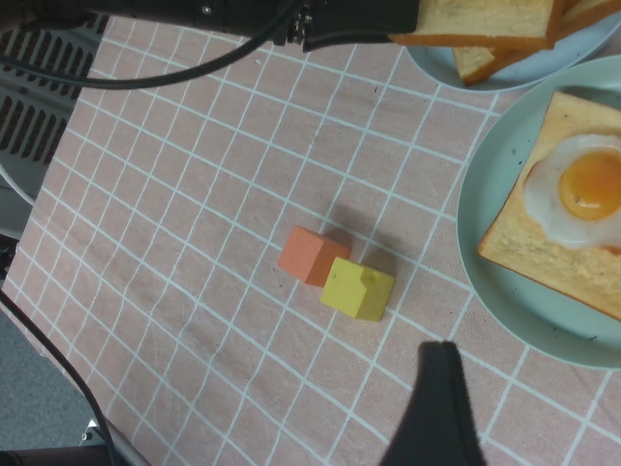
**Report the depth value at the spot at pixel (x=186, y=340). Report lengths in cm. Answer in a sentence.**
Along the camera's viewing axis, the spot at pixel (x=186, y=340) is 54.7 cm out.

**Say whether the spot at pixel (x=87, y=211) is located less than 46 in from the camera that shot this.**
yes

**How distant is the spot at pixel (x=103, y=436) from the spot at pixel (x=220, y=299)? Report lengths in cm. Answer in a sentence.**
The Euclidean distance from the spot at pixel (x=220, y=299) to the spot at pixel (x=103, y=436) measures 17.8 cm.

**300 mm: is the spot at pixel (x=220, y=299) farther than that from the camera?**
yes

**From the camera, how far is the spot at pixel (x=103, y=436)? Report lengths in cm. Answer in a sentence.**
The spot at pixel (x=103, y=436) has a depth from the camera of 57.0 cm.

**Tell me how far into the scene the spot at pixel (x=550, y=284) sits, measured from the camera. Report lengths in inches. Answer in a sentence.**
The distance between the lens and the spot at pixel (x=550, y=284) is 13.4 in.

